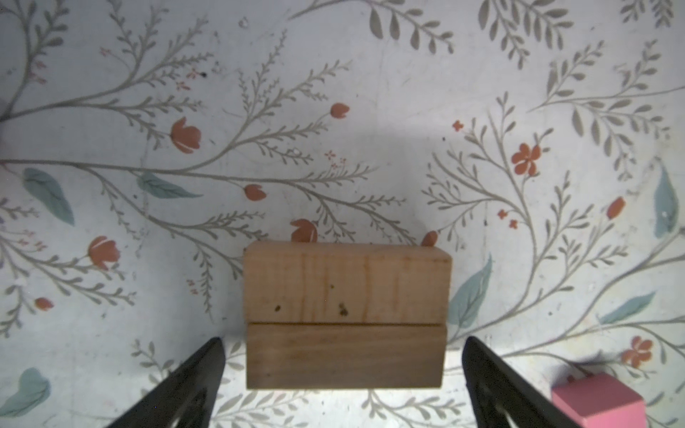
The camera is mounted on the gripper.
Question: Along the hand's own axes, what displacement gets it to the pink block?
Answer: Right by 11.2 centimeters, down by 2.8 centimeters and back by 0.3 centimeters

